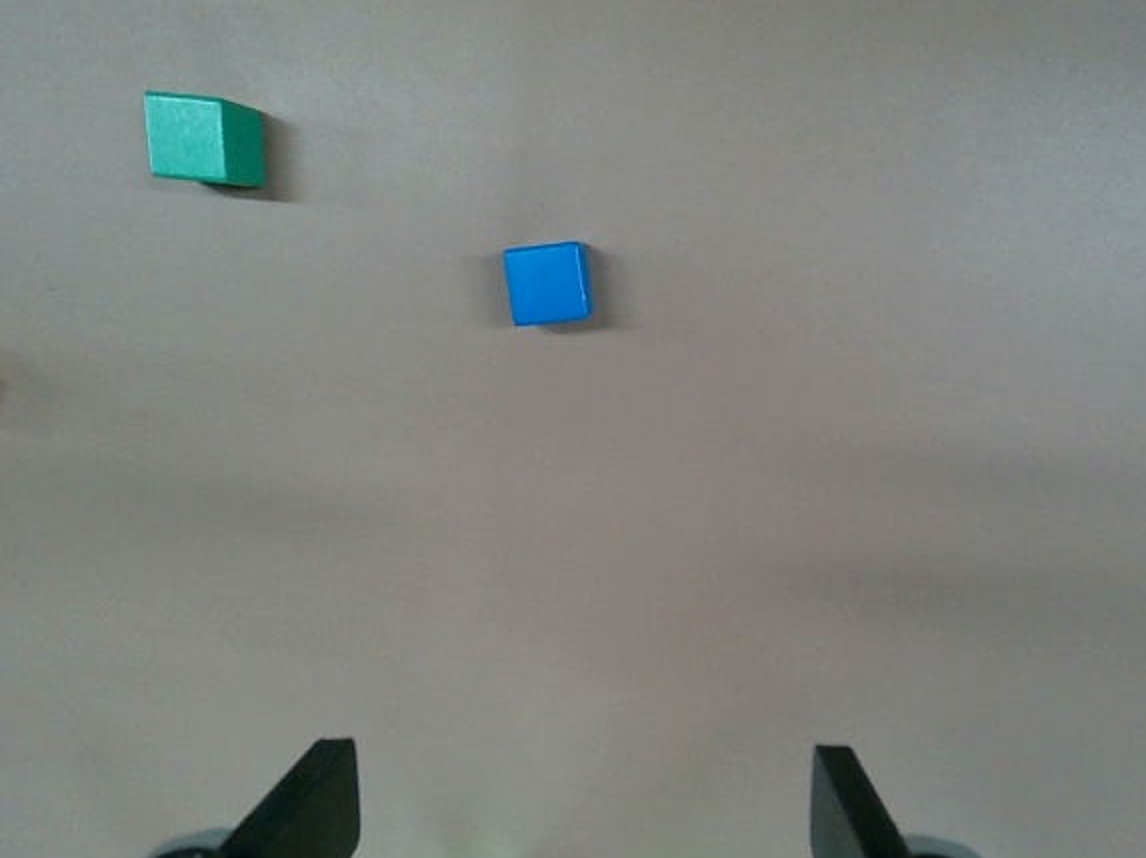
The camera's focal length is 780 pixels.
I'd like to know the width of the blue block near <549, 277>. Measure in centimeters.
I'd estimate 5.3 cm.
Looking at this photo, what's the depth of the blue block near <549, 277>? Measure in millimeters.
505 mm or so.
